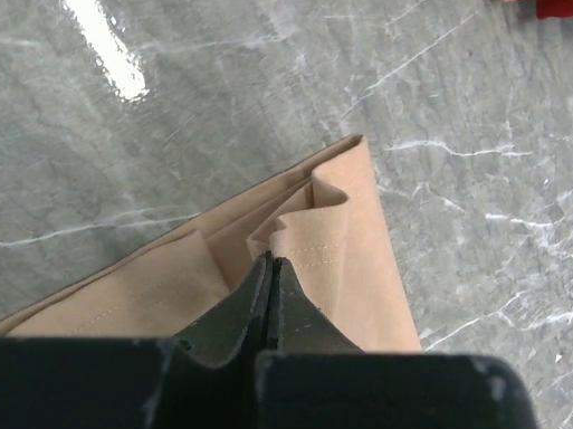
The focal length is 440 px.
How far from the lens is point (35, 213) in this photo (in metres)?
0.16

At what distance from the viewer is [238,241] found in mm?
201

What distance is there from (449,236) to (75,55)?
8.93 inches

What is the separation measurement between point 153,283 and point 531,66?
26.3 cm

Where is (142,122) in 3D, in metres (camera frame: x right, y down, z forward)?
(-0.057, -0.036, 0.173)

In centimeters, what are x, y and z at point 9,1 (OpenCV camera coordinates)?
(-9.1, -7.0, 14.4)

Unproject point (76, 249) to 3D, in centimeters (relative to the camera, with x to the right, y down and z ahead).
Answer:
(-8.2, 1.4, 17.2)

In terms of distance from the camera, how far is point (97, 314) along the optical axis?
0.18 m

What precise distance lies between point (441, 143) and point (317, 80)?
92 millimetres

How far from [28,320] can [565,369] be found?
44.1 cm

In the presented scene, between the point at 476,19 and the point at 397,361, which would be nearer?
the point at 397,361

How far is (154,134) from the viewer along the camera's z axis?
0.576 ft

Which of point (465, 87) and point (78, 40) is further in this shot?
point (465, 87)

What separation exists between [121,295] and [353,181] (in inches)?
4.82

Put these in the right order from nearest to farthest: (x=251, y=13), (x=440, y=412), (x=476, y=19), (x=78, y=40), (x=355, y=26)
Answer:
(x=440, y=412), (x=78, y=40), (x=251, y=13), (x=355, y=26), (x=476, y=19)

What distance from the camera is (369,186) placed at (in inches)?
9.08

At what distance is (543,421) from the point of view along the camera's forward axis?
0.40m

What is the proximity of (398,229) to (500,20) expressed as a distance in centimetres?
13.7

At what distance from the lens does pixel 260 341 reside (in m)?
0.08

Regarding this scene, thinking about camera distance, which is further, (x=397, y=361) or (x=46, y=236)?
(x=46, y=236)

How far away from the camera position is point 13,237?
0.16 metres

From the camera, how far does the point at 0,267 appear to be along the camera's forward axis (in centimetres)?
16.1

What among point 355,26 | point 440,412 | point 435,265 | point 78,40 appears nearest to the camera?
point 440,412
